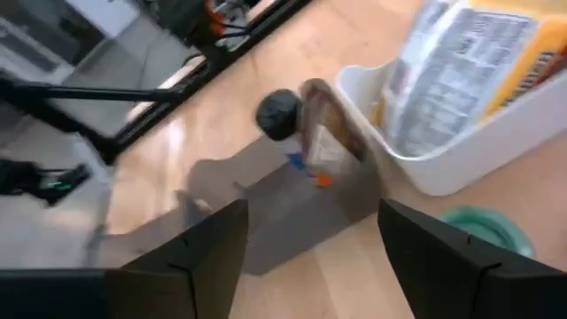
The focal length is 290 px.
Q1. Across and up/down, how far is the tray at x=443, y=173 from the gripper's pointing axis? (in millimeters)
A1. The sideways and vertical offset from the gripper's axis to the tray at x=443, y=173 is 108 mm right and 27 mm down.

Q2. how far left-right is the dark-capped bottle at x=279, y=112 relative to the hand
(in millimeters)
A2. From here, 16 mm left.

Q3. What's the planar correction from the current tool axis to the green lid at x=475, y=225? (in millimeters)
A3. Move the gripper 81 mm right and 21 mm down.

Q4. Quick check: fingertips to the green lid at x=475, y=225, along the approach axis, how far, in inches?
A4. Still 0.9 in.

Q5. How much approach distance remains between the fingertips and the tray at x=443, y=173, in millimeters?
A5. 102 mm in the pointing direction.

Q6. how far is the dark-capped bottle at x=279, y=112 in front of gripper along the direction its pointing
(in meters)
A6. Around 0.155 m to go.

